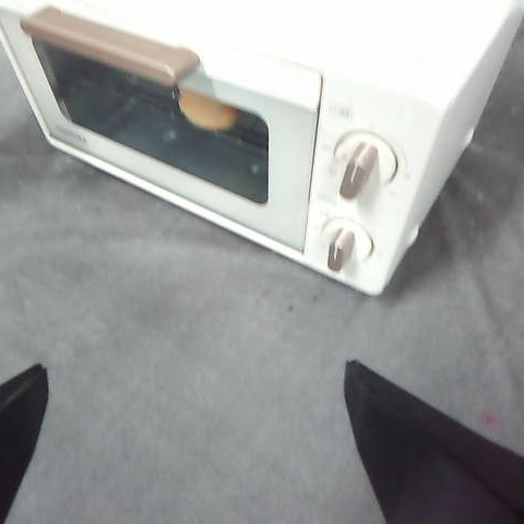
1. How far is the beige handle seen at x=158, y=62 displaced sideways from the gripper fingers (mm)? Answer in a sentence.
The left-right offset of the beige handle seen at x=158, y=62 with respect to the end effector is 22 mm to the left.
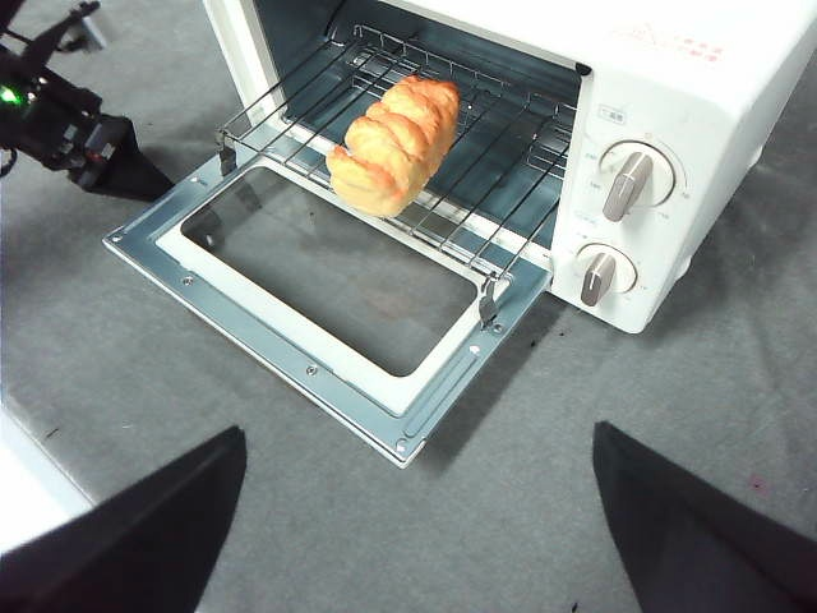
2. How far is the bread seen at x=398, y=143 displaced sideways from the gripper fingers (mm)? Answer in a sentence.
The left-right offset of the bread seen at x=398, y=143 with respect to the end effector is 13 mm to the left.
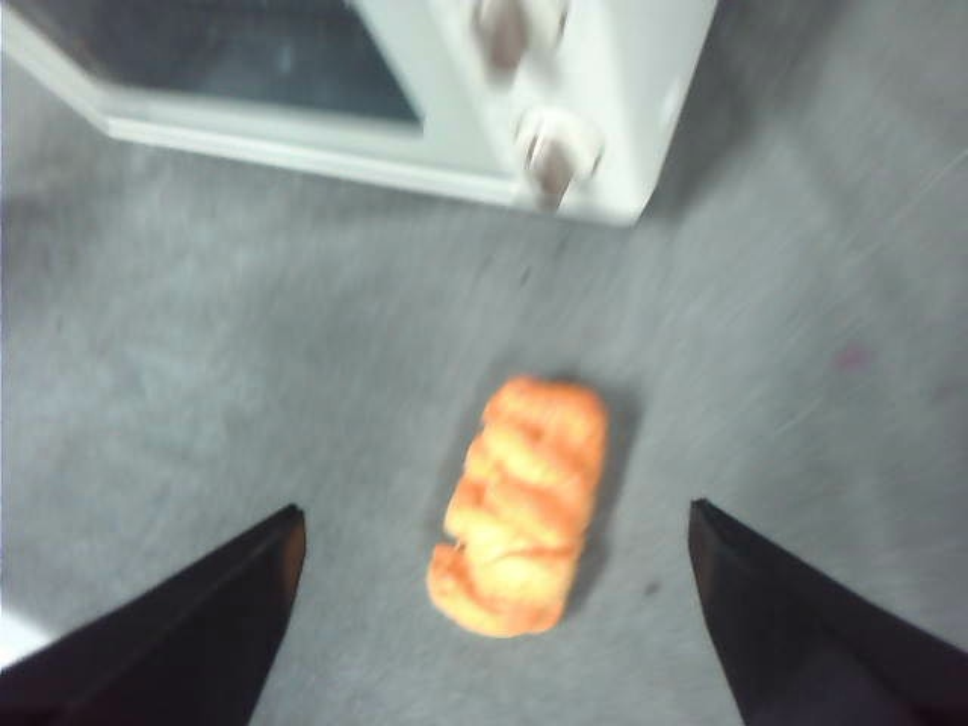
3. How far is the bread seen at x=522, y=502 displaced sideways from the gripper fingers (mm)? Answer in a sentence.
The left-right offset of the bread seen at x=522, y=502 with respect to the end effector is 10 mm to the right.
